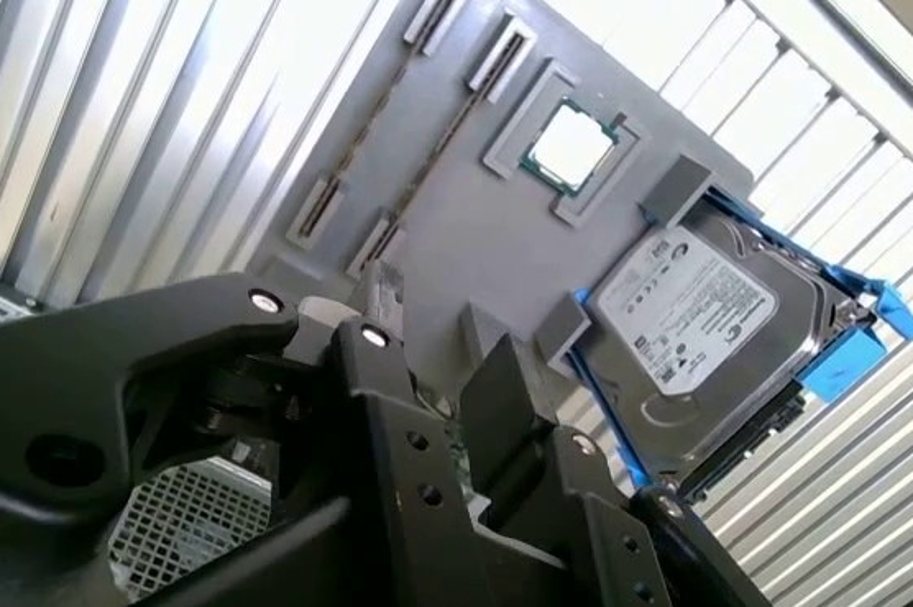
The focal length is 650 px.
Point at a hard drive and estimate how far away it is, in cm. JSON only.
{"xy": [710, 317], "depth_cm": 27.6}
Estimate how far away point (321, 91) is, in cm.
32.1
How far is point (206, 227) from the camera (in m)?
0.352
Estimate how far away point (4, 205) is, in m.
0.342
